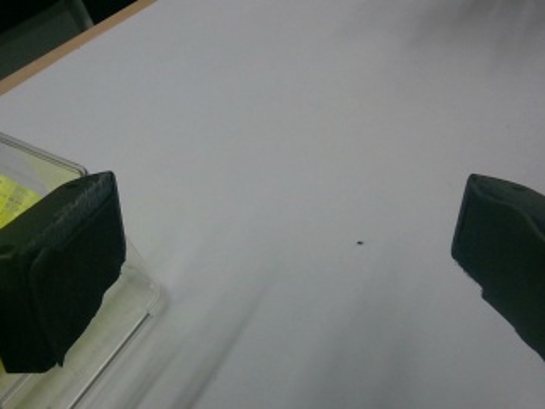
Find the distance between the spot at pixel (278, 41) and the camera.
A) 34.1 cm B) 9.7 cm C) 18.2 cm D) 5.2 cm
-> A
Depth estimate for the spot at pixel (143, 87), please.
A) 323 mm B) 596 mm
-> A
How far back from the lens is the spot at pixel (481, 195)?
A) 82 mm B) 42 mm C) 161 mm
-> A
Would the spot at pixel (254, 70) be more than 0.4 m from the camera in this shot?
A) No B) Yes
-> A
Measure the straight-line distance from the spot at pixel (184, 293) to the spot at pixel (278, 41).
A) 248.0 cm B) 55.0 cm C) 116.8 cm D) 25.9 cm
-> D
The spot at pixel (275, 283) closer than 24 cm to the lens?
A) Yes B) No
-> A
